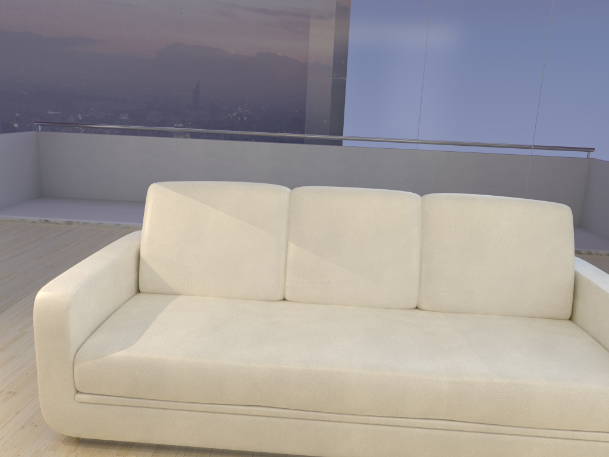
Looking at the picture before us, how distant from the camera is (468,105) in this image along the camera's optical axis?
4556 millimetres

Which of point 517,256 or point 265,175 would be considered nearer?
point 517,256

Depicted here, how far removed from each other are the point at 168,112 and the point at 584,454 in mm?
8815

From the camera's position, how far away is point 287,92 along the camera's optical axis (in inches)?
425

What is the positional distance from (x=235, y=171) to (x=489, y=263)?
162 inches

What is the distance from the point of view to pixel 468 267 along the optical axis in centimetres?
221

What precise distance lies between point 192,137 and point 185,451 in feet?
27.7

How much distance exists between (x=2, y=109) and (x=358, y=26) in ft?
19.8

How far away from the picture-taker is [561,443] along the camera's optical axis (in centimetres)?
174

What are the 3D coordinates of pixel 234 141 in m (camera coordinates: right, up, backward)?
(-0.77, 0.96, -5.84)

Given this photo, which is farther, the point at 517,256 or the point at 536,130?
the point at 536,130

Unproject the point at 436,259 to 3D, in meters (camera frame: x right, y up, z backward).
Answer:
(0.56, -0.13, -2.23)

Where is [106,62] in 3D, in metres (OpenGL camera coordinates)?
(-3.23, 2.70, -8.60)

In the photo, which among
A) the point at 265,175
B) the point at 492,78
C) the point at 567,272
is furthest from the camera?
the point at 265,175

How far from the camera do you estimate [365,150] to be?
4691 mm

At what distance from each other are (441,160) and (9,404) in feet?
12.3

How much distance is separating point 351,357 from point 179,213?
1.00 meters

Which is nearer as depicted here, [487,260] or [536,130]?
[487,260]

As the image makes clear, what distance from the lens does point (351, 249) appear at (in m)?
2.23

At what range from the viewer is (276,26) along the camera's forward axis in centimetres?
1033

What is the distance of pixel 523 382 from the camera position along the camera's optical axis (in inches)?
67.3

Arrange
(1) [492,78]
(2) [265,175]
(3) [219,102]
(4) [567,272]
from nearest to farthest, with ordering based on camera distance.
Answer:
(4) [567,272] < (1) [492,78] < (2) [265,175] < (3) [219,102]

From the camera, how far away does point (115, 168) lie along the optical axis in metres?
5.99
